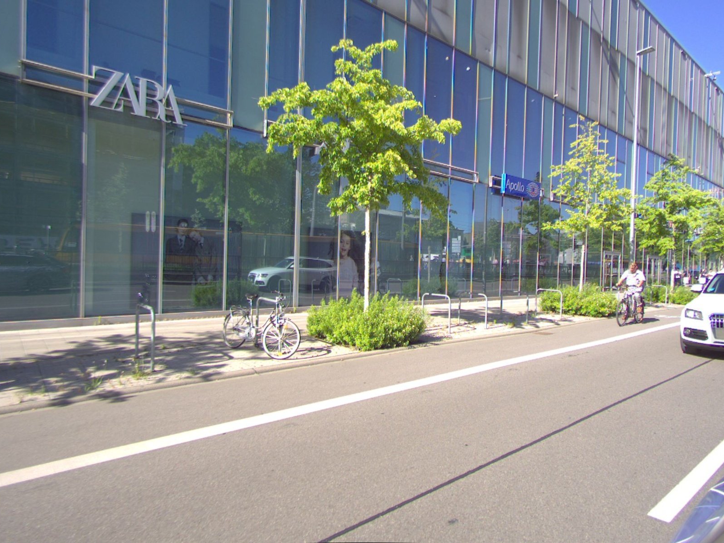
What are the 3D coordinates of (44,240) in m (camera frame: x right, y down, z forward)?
(-6.15, -0.59, 8.73)

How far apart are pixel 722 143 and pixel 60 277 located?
5096 centimetres

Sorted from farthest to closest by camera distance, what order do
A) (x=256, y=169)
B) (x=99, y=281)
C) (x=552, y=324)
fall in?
(x=256, y=169)
(x=552, y=324)
(x=99, y=281)

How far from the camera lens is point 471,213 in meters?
17.4

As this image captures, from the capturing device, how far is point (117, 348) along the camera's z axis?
293 inches

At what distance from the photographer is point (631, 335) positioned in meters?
10.5

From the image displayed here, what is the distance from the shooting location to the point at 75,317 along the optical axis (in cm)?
910

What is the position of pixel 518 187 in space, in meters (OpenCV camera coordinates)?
(6.59, -3.39, 18.76)

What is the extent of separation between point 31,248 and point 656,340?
1288cm

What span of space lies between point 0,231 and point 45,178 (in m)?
1.22

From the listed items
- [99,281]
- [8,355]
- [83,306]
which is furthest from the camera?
[99,281]

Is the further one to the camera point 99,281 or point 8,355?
point 99,281

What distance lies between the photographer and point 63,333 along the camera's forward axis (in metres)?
8.40

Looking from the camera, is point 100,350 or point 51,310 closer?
point 100,350

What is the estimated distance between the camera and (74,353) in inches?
274

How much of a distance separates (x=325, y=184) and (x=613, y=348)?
6910 millimetres

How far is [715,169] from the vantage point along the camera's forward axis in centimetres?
3860

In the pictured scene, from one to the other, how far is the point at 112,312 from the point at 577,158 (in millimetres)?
15056

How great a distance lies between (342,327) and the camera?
838 cm

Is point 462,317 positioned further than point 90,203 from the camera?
Yes

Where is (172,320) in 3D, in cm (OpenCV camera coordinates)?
(-427, 106, 1020)

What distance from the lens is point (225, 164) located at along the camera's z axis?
44.7 feet

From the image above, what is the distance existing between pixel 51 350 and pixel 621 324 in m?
13.3
